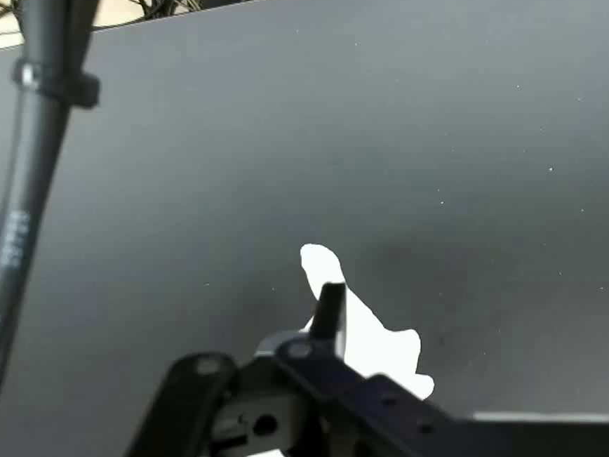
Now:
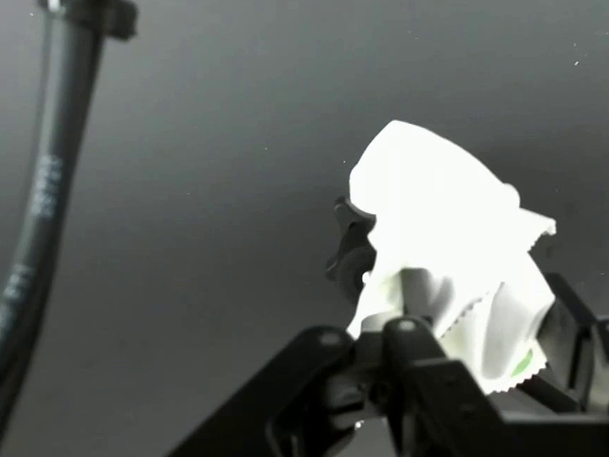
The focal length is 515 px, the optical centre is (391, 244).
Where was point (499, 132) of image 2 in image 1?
[393, 255]
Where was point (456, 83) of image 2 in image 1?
[356, 223]
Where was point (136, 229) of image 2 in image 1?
[97, 362]
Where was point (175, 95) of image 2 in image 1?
[131, 250]
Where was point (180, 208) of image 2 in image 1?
[137, 340]
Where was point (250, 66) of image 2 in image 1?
[193, 223]
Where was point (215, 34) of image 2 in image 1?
[165, 202]
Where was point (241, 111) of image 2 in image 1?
[188, 258]
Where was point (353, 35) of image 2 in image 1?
[274, 195]
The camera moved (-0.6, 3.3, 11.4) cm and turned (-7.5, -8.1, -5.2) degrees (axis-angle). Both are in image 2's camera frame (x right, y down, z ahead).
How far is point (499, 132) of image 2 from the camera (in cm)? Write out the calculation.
Match in image 1: (393, 255)
Lens distortion: small
With the camera's turn undone = (393, 255) rotated by (7.5, 8.1, 5.2) degrees = (469, 191)
Shift in y = 191 - 132 = 59 px
Pixels from centre = 191 - 244 = -53 px
Depth = (focal length × move down - pixels from centre × move ahead) / shift = (515 × 3.3 - (-53) × 11.4) / 59 = (1699.5 - (-604.2)) / 59 = 2303.7 / 59 = 39.0 cm
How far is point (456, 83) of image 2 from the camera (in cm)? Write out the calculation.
Match in image 1: (356, 223)
Lens distortion: small
With the camera's turn undone = (356, 223) rotated by (7.5, 8.1, 5.2) degrees = (434, 155)
Shift in y = 155 - 83 = 72 px
Pixels from centre = 155 - 244 = -89 px
Depth = (focal length × move down - pixels from centre × move ahead) / shift = (515 × 3.3 - (-89) × 11.4) / 72 = (1699.5 - (-1014.6)) / 72 = 2714.1 / 72 = 37.7 cm
